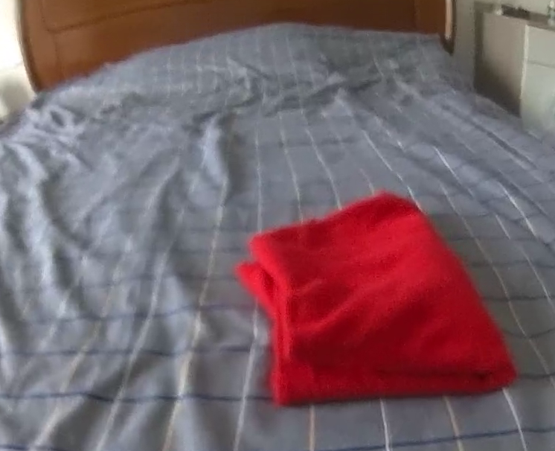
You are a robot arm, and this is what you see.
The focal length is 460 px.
> Give the 3D distance separating the point at [251, 383] and the point at [81, 18]. In metres, please. Round it.
That's roughly 1.8 m.
> Give the 3D distance separating the point at [348, 58] and the point at [388, 18]. In metres, please. Round it.
That's roughly 0.4 m.
> Give the 3D distance separating the point at [200, 265] and the point at [257, 70]. In metres, please. Round it.
That's roughly 1.0 m.
> What's nearer the camera in this picture, the point at [388, 18] or the point at [306, 397]?
The point at [306, 397], by the look of it.
> What's the range from the camera to the point at [81, 18]? In metres, please. Round it.
That's 1.6 m.
> From the camera, how far is the point at [348, 58]? In metres, please. Round it.
That's 1.4 m.
> Estimate depth: the point at [200, 265]. In metres, please. Round it.
I'd estimate 0.4 m.
